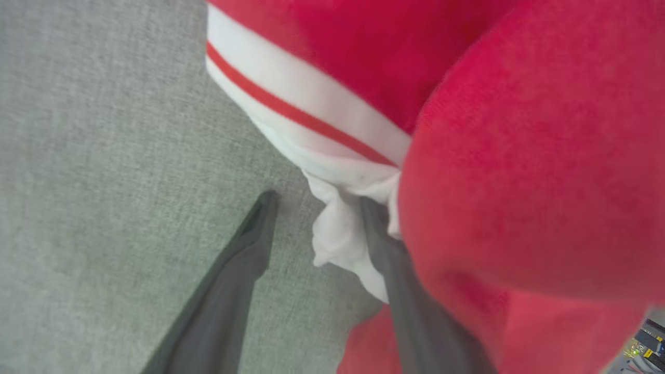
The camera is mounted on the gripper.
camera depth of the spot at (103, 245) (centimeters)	10
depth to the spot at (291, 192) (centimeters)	10
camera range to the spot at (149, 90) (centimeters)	8
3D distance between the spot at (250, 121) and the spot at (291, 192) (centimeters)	3
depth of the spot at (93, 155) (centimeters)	9
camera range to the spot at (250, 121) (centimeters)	9
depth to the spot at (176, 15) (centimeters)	8
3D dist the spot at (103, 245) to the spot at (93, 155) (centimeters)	4
